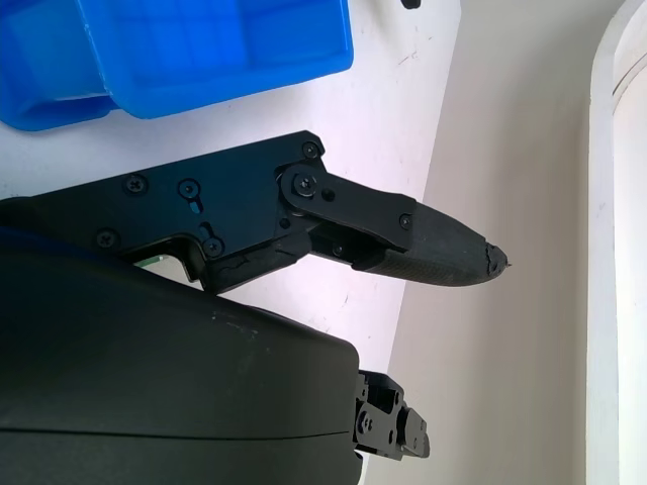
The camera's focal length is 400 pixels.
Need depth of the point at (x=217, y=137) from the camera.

About 24.2 cm from the camera.

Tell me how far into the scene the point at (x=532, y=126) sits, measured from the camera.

That's 74.7 cm.

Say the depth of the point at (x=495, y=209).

Close to 70.4 cm.

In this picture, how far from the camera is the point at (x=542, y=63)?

About 78.7 cm from the camera.

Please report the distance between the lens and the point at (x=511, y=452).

The camera is 59.9 cm from the point at (x=511, y=452).

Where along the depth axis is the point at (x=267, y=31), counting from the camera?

Roughly 24.6 cm from the viewpoint.

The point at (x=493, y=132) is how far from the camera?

75.0 cm, roughly.

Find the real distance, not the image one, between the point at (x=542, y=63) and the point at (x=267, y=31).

Best guess: 74.8 cm.

